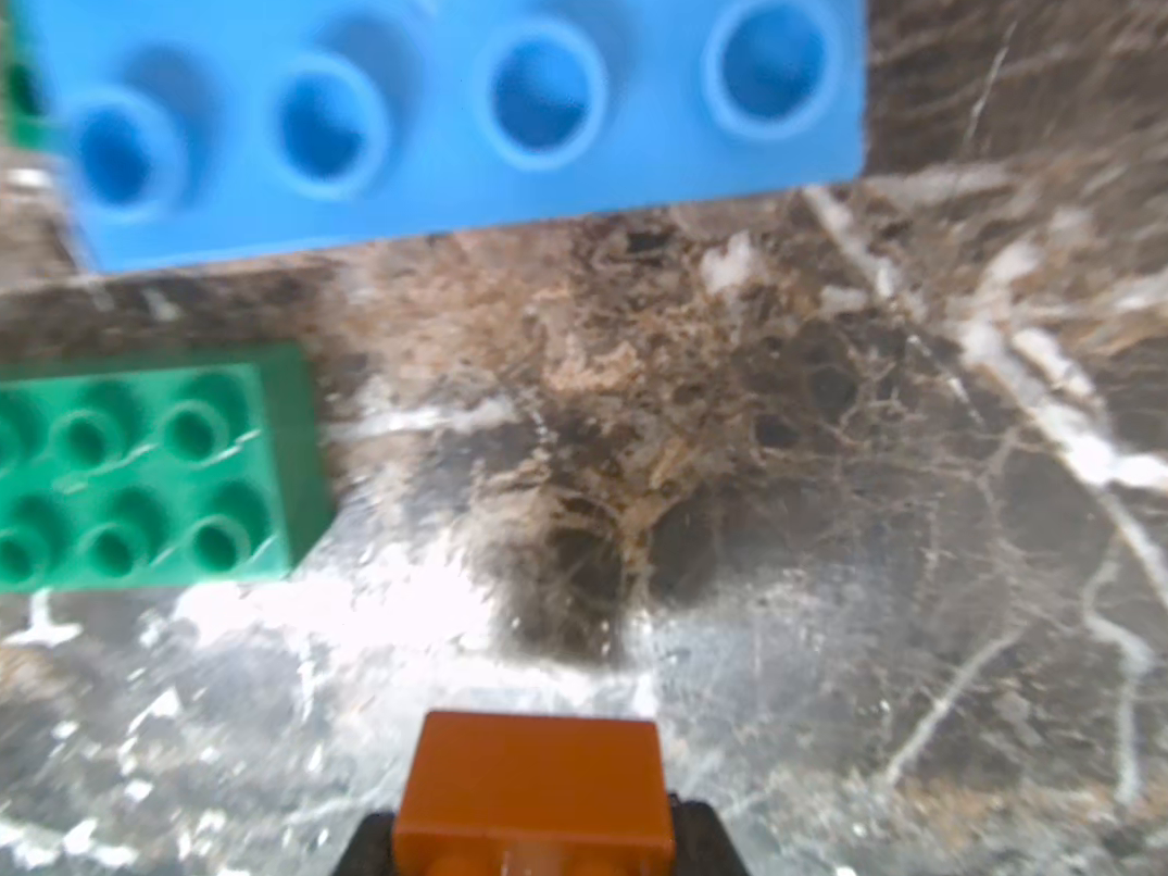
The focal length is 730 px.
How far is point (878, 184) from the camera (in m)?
0.110
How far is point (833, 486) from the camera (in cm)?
12.2
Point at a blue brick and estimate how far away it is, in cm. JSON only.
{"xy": [384, 5], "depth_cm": 5.5}
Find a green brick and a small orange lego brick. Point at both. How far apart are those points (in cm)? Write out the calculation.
Green brick: at (101, 476), depth ≈ 11.1 cm
Small orange lego brick: at (536, 848), depth ≈ 8.2 cm
Difference across the image ≈ 7.6 cm
Depth difference = 11.1 - 8.2 = 2.9 cm
Straight-line distance = sqrt(difference across the image^2 + depth difference^2) = sqrt(7.6^2 + 2.9^2) = 8.1 cm
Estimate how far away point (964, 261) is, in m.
0.112
